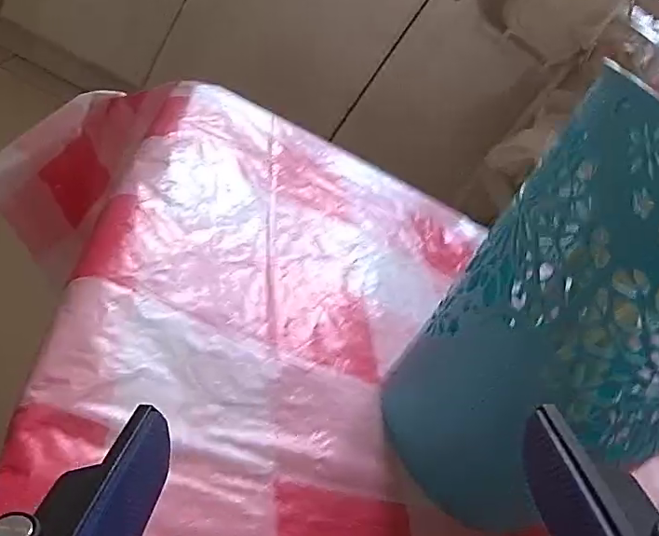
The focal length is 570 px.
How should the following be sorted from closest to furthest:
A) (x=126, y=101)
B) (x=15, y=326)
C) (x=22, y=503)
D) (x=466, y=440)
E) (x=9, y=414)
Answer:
(x=22, y=503), (x=466, y=440), (x=126, y=101), (x=9, y=414), (x=15, y=326)

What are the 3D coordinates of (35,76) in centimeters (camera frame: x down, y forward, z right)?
(-38.5, 100.8, -59.8)

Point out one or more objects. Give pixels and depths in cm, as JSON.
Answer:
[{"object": "checked tabletop", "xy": [254, 330], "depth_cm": 22.3}]

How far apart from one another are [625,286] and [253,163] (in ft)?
0.719

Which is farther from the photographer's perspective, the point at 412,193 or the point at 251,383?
the point at 412,193

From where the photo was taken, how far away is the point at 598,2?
754mm

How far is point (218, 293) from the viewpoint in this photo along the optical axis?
226 mm

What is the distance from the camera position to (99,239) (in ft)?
0.689

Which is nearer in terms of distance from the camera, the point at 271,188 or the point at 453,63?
the point at 271,188

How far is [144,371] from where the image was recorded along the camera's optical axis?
17.8 centimetres

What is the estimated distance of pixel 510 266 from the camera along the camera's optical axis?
18.7 centimetres

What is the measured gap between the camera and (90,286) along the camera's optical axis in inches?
7.45

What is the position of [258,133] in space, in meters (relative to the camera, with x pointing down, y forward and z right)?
(-0.083, 0.348, -0.044)

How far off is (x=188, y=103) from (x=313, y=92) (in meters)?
0.753

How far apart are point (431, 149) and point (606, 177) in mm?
956

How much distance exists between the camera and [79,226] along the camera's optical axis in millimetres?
387

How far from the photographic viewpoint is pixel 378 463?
0.209m

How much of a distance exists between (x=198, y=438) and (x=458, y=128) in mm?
979
